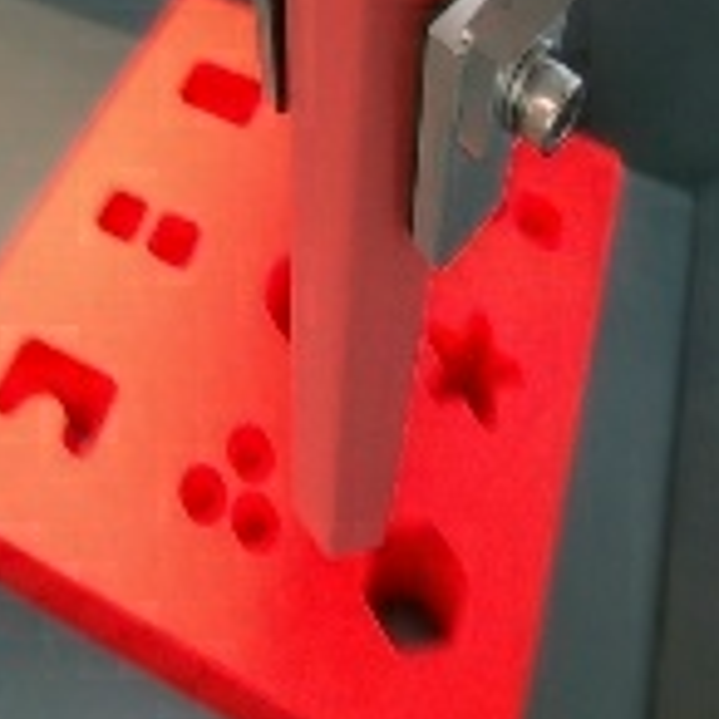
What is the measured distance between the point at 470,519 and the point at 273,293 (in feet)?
0.352

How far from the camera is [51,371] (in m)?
0.301

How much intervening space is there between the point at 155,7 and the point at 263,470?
269 millimetres

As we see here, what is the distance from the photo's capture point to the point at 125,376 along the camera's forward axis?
0.948ft

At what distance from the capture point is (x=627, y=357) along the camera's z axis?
0.370m

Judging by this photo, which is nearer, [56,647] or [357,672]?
[357,672]

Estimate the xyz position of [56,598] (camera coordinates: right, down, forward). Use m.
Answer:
(-0.110, 0.065, 0.279)

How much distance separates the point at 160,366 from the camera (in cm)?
29.2

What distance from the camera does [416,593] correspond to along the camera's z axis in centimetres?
30.5

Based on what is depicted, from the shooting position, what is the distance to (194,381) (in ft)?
0.952

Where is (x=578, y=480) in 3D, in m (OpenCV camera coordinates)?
(0.095, 0.039, 0.341)

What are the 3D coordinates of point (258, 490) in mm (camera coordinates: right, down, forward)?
(-36, 34, 273)

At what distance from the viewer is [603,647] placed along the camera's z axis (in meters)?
0.311

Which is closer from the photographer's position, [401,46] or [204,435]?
[401,46]

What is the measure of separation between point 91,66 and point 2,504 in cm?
23.5

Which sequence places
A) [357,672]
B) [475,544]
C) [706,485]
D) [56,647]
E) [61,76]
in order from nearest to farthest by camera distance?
1. [357,672]
2. [475,544]
3. [56,647]
4. [706,485]
5. [61,76]

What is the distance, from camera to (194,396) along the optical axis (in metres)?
0.288

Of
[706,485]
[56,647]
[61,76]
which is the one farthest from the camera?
[61,76]

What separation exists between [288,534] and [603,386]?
172mm

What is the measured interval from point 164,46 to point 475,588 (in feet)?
0.794

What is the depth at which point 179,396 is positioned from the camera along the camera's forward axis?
0.943 feet

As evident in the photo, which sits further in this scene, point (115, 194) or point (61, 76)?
point (61, 76)

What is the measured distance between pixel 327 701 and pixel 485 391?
0.115 meters
